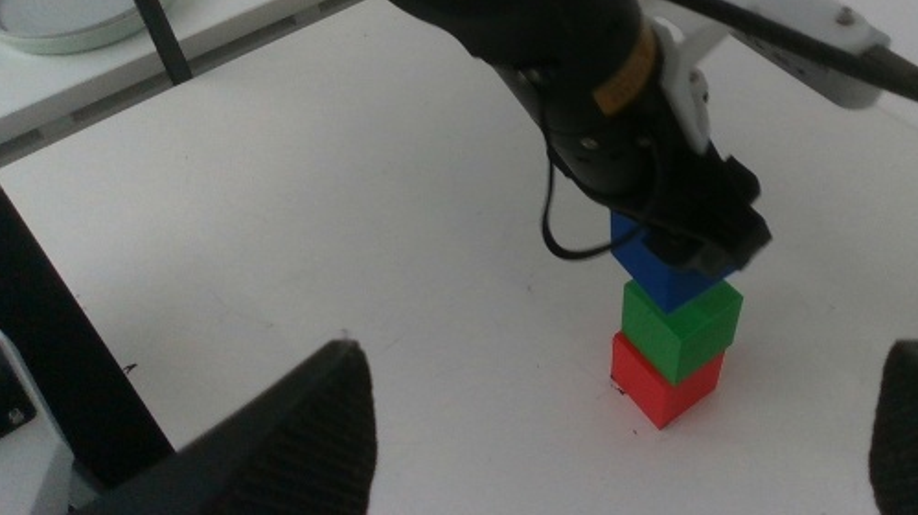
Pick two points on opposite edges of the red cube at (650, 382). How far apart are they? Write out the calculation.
Real size: about 6.3 cm
Edge pixels: (611, 374), (707, 394)
Size in the image = sqrt((707 - 611)^2 + (394 - 374)^2) = 98 px
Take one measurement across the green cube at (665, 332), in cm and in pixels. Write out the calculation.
Real size: about 6.6 cm
Edge pixels: (624, 332), (734, 332)
Size in the image = 734 - 624 = 110 px
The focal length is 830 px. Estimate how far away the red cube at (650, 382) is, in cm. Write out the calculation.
Depth = focal length * real size / size in the image = 830 * 6.3 / 98 = 53.4 cm
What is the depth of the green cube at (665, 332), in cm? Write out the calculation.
Depth = focal length * real size / size in the image = 830 * 6.6 / 110 = 49.8 cm
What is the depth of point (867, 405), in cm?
54.7
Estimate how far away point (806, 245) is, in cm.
63.3
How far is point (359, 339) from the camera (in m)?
0.574
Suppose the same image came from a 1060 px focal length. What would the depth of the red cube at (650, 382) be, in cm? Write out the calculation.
Depth = focal length * real size / size in the image = 1060 * 6.3 / 98 = 68.1 cm
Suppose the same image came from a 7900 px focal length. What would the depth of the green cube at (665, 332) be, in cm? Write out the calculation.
Depth = focal length * real size / size in the image = 7900 * 6.6 / 110 = 474.0 cm
